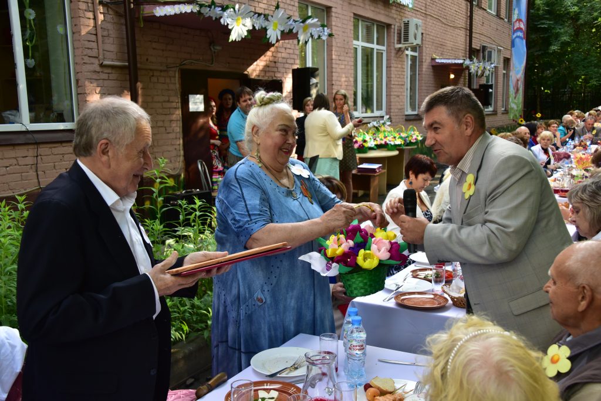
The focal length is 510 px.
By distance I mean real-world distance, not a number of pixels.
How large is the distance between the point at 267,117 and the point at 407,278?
1691mm

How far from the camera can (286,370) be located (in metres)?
2.17

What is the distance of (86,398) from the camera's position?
1741mm

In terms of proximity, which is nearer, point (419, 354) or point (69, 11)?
point (419, 354)

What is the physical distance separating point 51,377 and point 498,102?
81.3 feet

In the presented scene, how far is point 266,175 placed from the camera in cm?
269

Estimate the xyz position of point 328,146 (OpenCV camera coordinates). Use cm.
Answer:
(46, -88, 824)

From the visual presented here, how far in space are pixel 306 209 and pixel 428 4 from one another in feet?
51.4

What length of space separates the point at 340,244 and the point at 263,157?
68 cm

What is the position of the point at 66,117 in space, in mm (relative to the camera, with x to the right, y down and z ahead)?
(-3131, -1112, 6805)

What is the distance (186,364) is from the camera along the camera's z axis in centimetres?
405

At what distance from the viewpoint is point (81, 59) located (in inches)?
266

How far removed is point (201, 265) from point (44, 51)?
19.6 feet

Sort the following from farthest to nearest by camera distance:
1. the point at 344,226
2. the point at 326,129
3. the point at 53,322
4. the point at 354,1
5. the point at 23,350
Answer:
the point at 354,1, the point at 326,129, the point at 344,226, the point at 23,350, the point at 53,322

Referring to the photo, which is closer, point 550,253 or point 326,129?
point 550,253

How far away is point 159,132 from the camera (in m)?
8.01

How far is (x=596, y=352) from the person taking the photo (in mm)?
1839

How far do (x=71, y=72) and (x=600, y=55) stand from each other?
32954 mm

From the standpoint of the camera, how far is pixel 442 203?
17.5 feet

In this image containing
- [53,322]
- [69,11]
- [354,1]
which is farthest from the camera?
[354,1]

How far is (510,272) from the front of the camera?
2342mm

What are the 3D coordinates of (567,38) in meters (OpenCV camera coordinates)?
(15.12, -9.17, 28.81)

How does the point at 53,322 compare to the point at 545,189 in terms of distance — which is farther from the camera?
the point at 545,189
